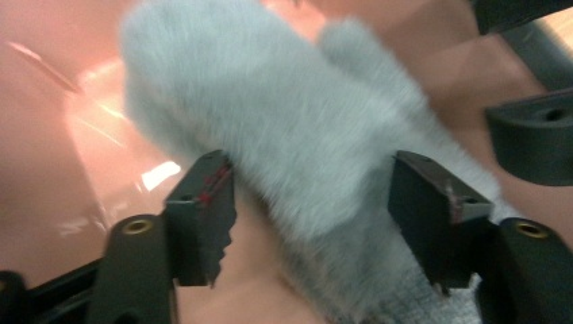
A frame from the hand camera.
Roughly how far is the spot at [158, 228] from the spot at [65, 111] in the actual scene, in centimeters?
15.0 centimeters.
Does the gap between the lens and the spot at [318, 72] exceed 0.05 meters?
Yes.
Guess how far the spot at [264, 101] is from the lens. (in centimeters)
8.7 centimeters.
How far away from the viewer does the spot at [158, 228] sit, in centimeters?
6.0 centimeters.
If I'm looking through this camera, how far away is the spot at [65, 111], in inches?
6.5 inches.
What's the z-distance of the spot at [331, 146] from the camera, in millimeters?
86 millimeters.
